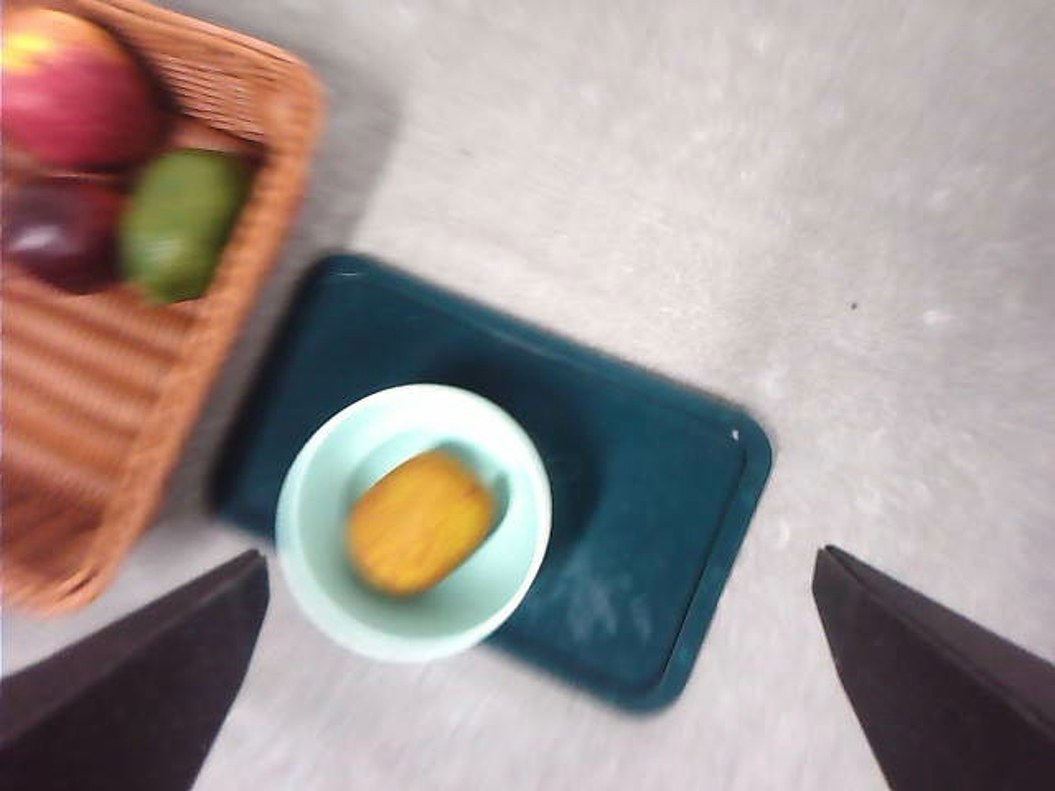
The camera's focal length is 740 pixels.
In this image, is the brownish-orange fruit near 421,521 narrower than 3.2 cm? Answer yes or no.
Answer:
no
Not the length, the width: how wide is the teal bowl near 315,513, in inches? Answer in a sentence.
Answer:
The real width of the teal bowl near 315,513 is roughly 5.1 in.
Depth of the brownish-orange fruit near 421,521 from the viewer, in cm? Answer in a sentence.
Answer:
The distance from the camera to the brownish-orange fruit near 421,521 is 34.6 cm.
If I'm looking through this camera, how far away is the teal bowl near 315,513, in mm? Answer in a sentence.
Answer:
The distance between the lens and the teal bowl near 315,513 is 348 mm.
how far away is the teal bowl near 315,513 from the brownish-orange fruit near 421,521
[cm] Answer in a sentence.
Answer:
The 3D distance between the brownish-orange fruit near 421,521 and the teal bowl near 315,513 comes to 5.0 cm.
